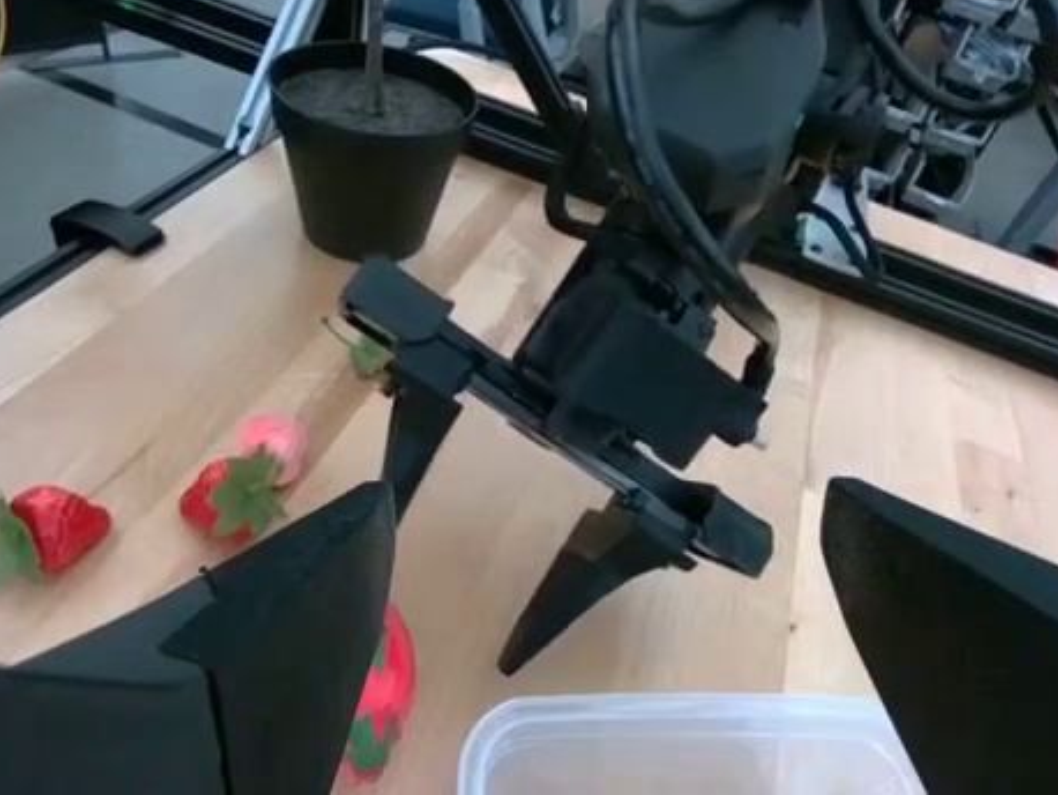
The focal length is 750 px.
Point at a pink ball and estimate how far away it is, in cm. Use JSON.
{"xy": [271, 433], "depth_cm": 32.2}
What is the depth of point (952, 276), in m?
0.57
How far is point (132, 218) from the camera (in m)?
0.44
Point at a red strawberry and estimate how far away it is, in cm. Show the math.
Position in the image: (51, 525)
Opposite edges: (23, 494), (57, 572)
Apparent span = sqrt((57 - 23)^2 + (572 - 494)^2) = 85 px
Actual span ≈ 3.2 cm
Distance from the camera = focal length * actual span / apparent span = 750 * 3.2 / 85 = 28.2 cm
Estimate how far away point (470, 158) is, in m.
0.59
